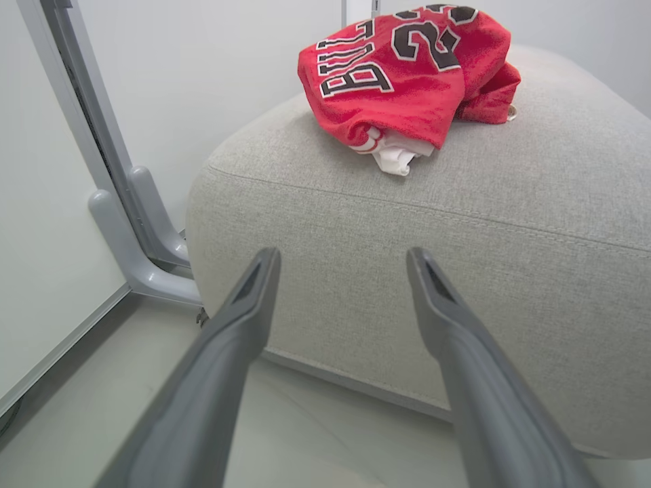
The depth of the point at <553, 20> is 98.5 centimetres.
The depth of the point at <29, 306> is 44.7 centimetres.
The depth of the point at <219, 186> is 34.0 centimetres.
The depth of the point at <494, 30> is 28.1 centimetres.
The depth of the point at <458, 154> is 28.4 centimetres.
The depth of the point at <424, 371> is 32.2 centimetres.
